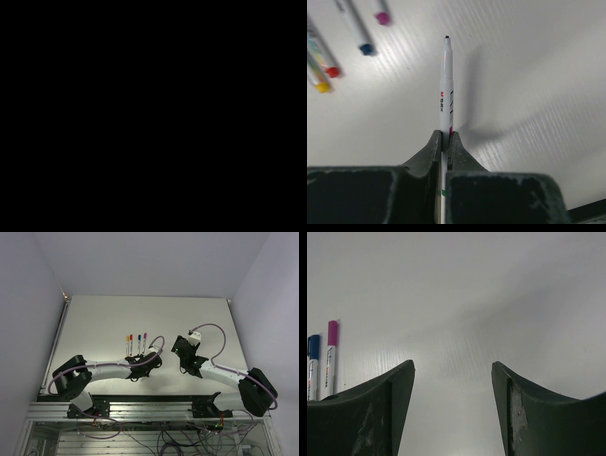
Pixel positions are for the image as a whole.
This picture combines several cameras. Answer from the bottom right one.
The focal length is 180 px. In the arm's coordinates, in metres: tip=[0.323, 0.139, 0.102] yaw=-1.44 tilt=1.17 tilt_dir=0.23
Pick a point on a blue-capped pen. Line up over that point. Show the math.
Blue-capped pen: pixel (313, 353)
Spot straight below the gripper: (474, 375)
Error right in the image ≈ -0.251 m
Error up in the image ≈ 0.035 m
Image right, in the arm's axes = (cos(yaw), sin(yaw)) = (cos(-1.44), sin(-1.44)) = (0.130, -0.991)
Image up, in the arm's axes = (-sin(yaw), cos(yaw)) = (0.991, 0.130)
Move = error right * image right + error up * image up = -0.251 * (0.130, -0.991) + 0.035 * (0.991, 0.130) = (0.002, 0.253) m
Goal = tip + move = (0.323, 0.139) + (0.002, 0.253) = (0.325, 0.392) m
Length of the move = sqrt(0.002^2 + 0.253^2) = 0.253 m
Lined up already (within 0.02 m)? 0.253 >= 0.02, so no
